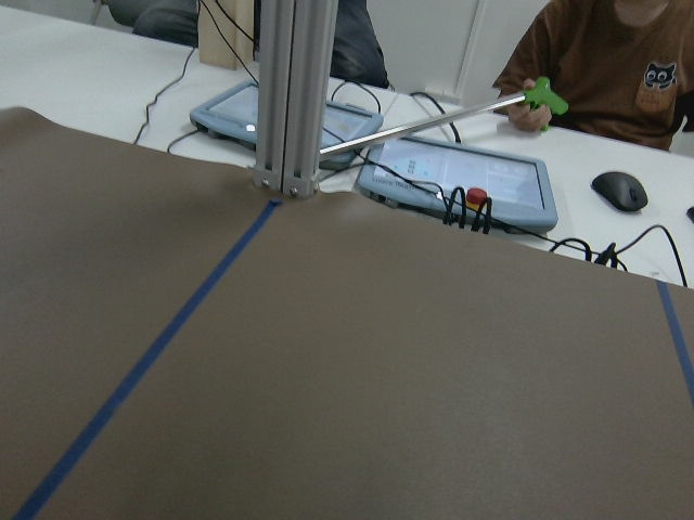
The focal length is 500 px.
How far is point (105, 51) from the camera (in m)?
1.138
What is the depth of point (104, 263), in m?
0.423
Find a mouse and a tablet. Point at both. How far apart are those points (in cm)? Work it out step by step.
Mouse: pixel (622, 190), depth ~ 84.4 cm
Tablet: pixel (514, 179), depth ~ 81.5 cm
Difference across the image ~ 19.3 cm
Depth difference = 84.4 - 81.5 = 2.9 cm
Distance = sqrt(difference across the image**2 + depth difference**2) = sqrt(19.3**2 + 2.9**2) = 19.5 cm
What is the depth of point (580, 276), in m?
0.497
